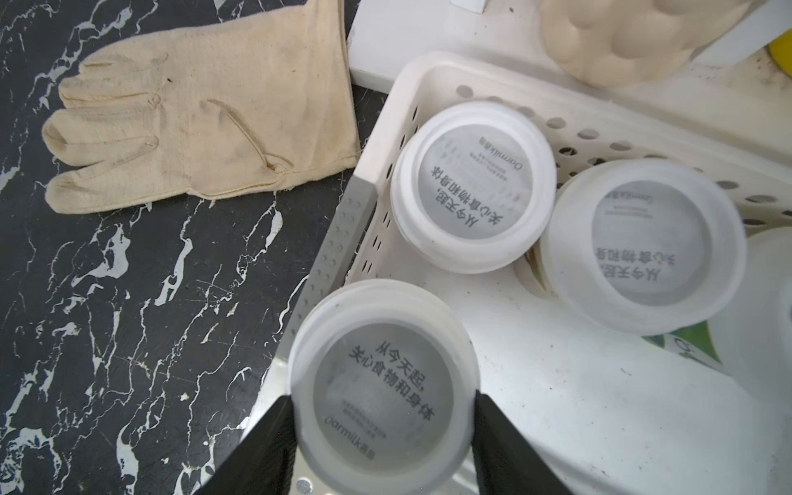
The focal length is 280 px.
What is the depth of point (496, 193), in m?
0.126
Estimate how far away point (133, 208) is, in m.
0.223
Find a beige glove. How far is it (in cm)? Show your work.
Location: (213, 112)
Edges: (183, 28), (208, 198)
Apparent size = sqrt((208 - 183)**2 + (198 - 28)**2) = 172 px
Real size ~ 13.8 cm
Distance = focal length * real size / apparent size = 280 * 13.8 / 172 = 22.5 cm
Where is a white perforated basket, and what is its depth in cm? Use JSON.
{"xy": [636, 421], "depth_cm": 17.4}
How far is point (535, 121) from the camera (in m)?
0.133
